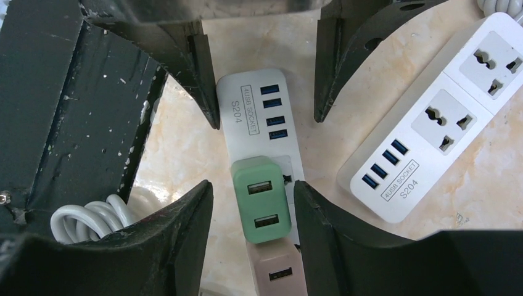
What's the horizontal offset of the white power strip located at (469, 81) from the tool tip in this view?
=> right: 14.5 cm
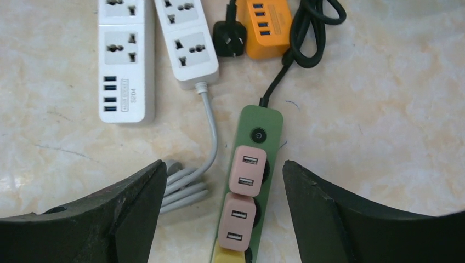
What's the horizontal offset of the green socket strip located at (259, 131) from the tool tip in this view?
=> right: 3.1 cm
